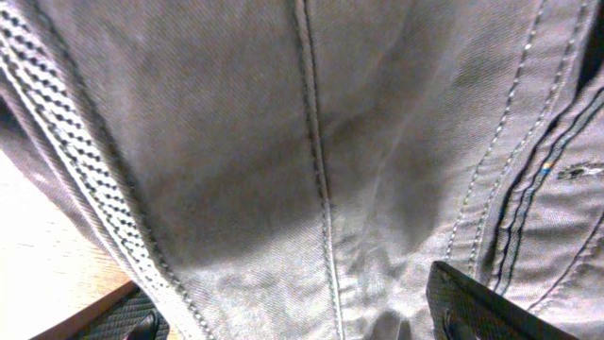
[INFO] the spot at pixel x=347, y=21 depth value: 2.6 inches.
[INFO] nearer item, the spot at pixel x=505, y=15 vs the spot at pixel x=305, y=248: The spot at pixel x=505, y=15.
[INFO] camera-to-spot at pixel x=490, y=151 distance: 3.7 inches.
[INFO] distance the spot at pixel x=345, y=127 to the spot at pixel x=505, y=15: 1.8 inches.
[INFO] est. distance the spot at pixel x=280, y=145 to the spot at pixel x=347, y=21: 1.3 inches.
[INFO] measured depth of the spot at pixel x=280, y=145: 3.1 inches.
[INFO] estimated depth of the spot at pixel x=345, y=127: 3.2 inches.
